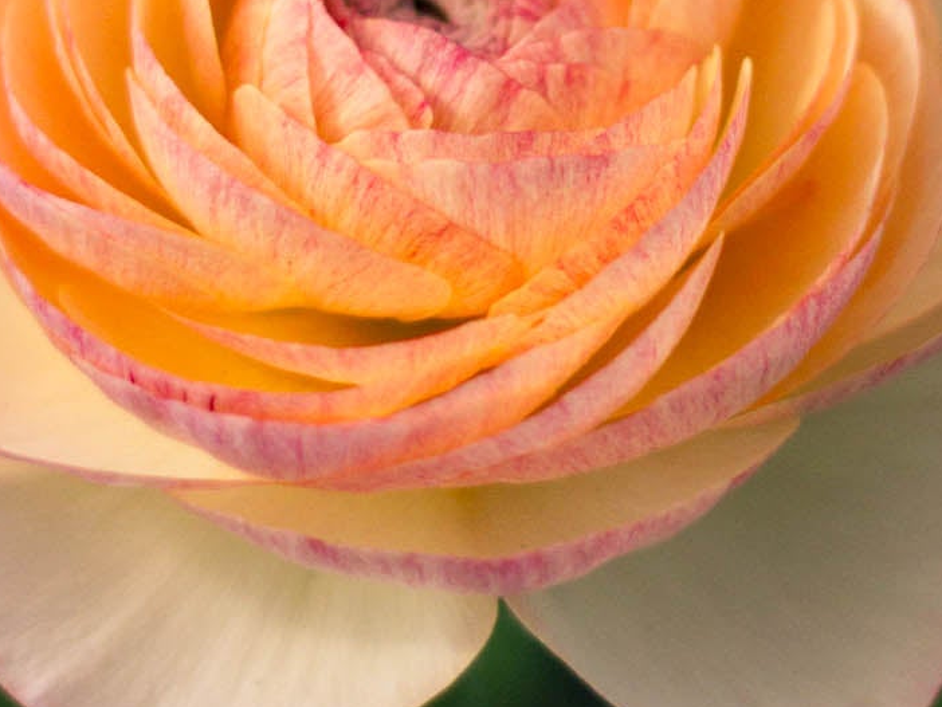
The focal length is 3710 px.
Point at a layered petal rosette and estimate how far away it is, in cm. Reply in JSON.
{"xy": [413, 236], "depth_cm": 23.7}
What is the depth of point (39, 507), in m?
0.248
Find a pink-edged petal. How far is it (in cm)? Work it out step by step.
Position in the image: (494, 521)
Endpoints: (180, 502), (784, 436)
Apparent size = √((784 - 180)² + (502 - 436)²) = 608 px
Real size ≈ 3.9 cm
Depth = focal length × real size / apparent size = 3710 × 3.9 / 608 = 23.8 cm
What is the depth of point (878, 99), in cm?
24.5
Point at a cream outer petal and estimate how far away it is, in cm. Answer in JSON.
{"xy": [167, 617], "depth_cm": 24.4}
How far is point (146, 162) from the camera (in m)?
0.249
